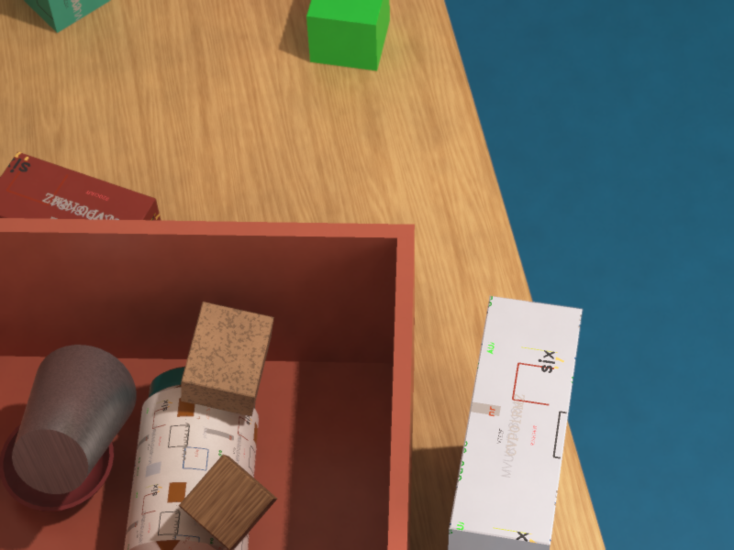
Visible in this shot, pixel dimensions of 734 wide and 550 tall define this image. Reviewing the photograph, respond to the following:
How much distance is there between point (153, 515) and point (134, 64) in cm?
48.0

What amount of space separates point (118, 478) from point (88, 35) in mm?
441

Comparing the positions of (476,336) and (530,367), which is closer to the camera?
(530,367)

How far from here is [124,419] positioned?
1125 mm

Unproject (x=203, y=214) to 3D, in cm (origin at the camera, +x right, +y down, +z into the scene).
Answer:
(-13.3, -5.0, 129.8)

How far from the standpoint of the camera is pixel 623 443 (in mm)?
1980

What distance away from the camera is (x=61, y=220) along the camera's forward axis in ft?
3.567

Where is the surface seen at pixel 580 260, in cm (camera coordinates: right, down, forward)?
(28.6, -1.9, 213.3)

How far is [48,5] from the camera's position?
4.543 feet

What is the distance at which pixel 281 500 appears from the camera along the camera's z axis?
1.150 metres

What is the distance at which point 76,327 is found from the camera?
3.887 feet

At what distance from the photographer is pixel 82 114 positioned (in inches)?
53.50

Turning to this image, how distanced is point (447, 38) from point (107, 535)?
1.757ft

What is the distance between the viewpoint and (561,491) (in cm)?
115.2

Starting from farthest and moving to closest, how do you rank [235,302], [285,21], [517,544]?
1. [285,21]
2. [235,302]
3. [517,544]

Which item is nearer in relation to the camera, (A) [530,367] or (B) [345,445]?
(A) [530,367]

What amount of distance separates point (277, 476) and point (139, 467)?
114mm
